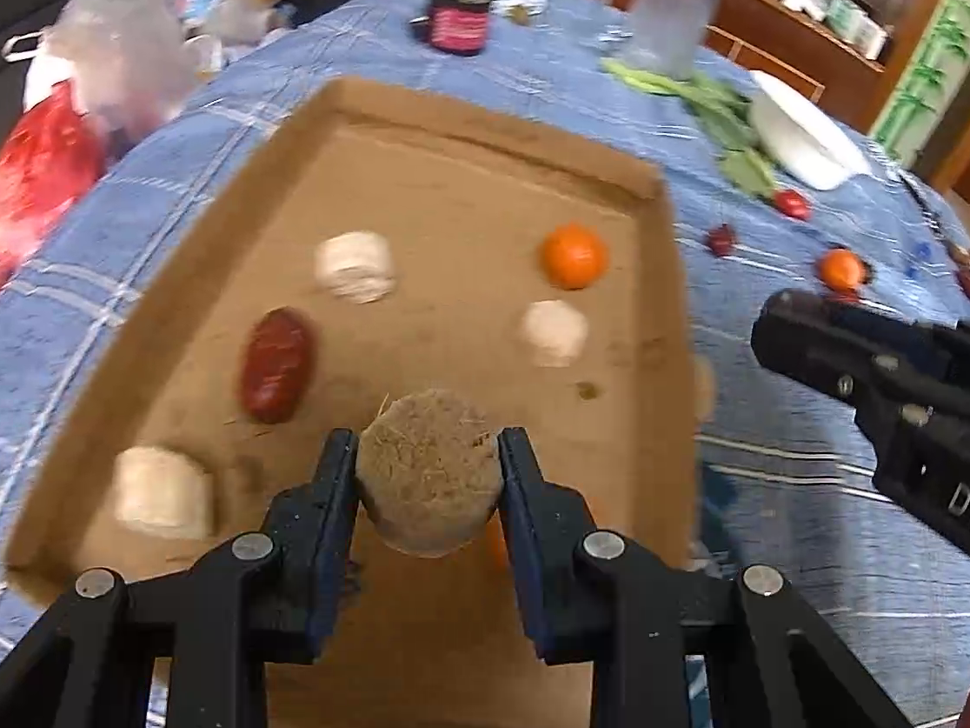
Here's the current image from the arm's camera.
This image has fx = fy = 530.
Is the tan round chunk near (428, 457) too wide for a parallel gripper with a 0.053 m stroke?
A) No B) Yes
A
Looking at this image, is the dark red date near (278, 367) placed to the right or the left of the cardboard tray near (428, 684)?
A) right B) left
B
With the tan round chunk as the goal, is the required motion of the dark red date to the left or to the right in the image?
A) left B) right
B
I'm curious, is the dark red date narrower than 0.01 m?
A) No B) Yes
A
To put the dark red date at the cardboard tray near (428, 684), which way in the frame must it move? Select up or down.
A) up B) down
B
